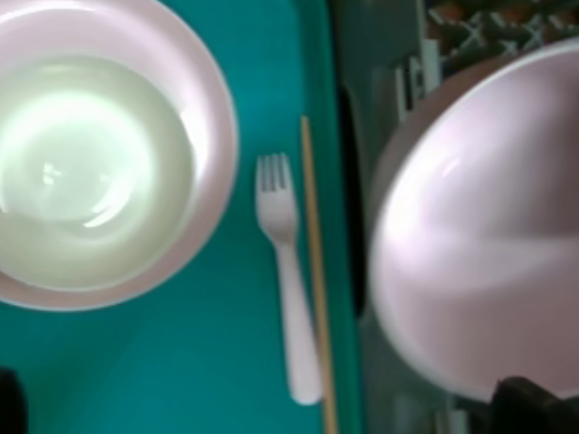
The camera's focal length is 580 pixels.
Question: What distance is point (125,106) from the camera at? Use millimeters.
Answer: 333 millimeters.

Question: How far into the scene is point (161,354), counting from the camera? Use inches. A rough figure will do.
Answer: 14 inches.

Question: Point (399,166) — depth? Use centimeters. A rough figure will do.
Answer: 20 centimeters.

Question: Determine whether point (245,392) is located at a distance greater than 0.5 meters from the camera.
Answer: No.

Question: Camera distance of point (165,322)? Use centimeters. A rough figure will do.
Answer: 35 centimeters.

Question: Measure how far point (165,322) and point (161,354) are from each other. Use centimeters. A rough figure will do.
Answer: 2 centimeters.

